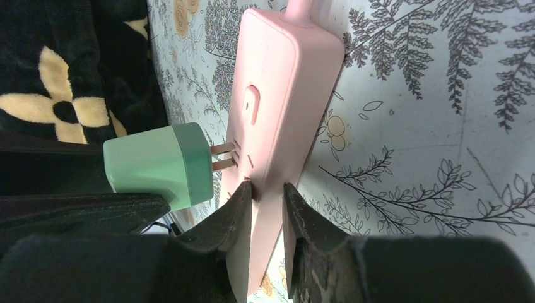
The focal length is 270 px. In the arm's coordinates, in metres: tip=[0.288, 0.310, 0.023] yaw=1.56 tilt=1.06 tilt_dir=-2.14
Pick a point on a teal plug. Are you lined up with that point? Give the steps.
Teal plug: pixel (158, 163)
Where the gripper would land if it went straight down: (297, 178)
Gap right in the picture ≈ -0.008 m
Gap up in the picture ≈ 0.025 m
Picture right, in the arm's axes = (cos(yaw), sin(yaw)) = (cos(1.56), sin(1.56)) = (0.011, 1.000)
Picture up, in the arm's axes = (-sin(yaw), cos(yaw)) = (-1.000, 0.011)
Move = gap right × picture right + gap up × picture up = -0.008 × (0.011, 1.000) + 0.025 × (-1.000, 0.011) = (-0.025, -0.008) m
Target = tip + move = (0.288, 0.310) + (-0.025, -0.008) = (0.263, 0.302) m
Distance to move = √((-0.025)² + (-0.008)²) = 0.026 m
Lined up (within 0.02 m)? 0.026 ≥ 0.02, so no
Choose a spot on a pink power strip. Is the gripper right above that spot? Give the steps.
Pink power strip: pixel (290, 53)
Where the gripper would land if it went straight down: (297, 178)
Gap right in the picture ≈ 0.026 m (measured parallel to the ground, though from here the point appears left of the landing spot)
Gap up in the picture ≈ 0.069 m
Picture right, in the arm's axes = (cos(yaw), sin(yaw)) = (cos(1.56), sin(1.56)) = (0.011, 1.000)
Picture up, in the arm's axes = (-sin(yaw), cos(yaw)) = (-1.000, 0.011)
Move = gap right × picture right + gap up × picture up = 0.026 × (0.011, 1.000) + 0.069 × (-1.000, 0.011) = (-0.069, 0.027) m
Target = tip + move = (0.288, 0.310) + (-0.069, 0.027) = (0.219, 0.337) m
Distance to move = √((-0.069)² + 0.027²) = 0.074 m
Lined up (within 0.02 m)? 0.074 ≥ 0.02, so no
